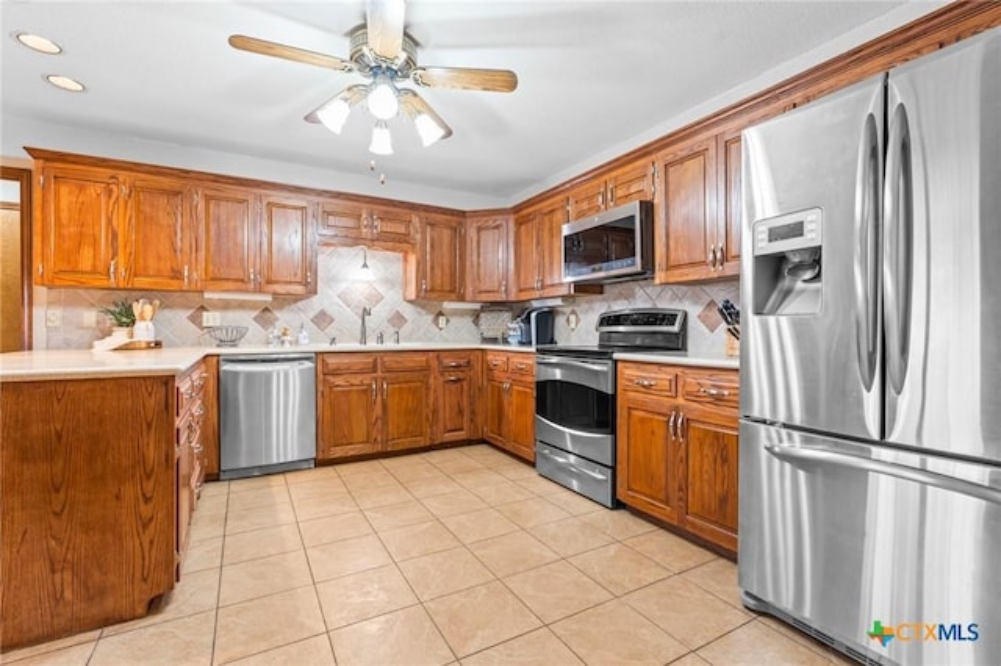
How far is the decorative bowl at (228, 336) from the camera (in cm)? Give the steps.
Opposite edges: (203, 331), (248, 331)
Physical size ~ 35.2 cm
Apparent size = 248 - 203 = 45 px
Focal length ~ 460 px
Depth = focal length * physical size / apparent size = 460 * 35.2 / 45 = 359.8 cm
